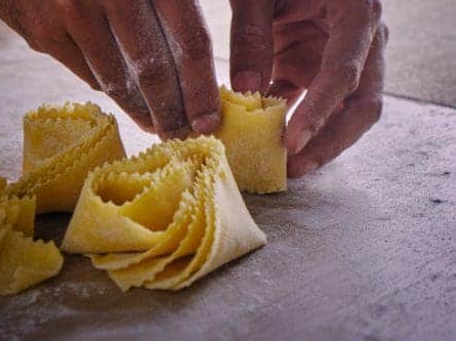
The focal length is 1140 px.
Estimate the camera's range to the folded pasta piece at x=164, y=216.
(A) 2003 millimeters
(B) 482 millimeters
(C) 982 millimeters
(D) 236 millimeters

B

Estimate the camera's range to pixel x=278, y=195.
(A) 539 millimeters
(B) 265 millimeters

A

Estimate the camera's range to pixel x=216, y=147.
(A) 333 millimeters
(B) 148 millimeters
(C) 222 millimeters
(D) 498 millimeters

D

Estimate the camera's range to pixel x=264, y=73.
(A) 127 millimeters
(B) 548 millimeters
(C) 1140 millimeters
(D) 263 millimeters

B

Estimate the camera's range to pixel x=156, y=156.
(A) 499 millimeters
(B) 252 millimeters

A

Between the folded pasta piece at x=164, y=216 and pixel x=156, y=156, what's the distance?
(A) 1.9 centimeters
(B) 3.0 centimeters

B

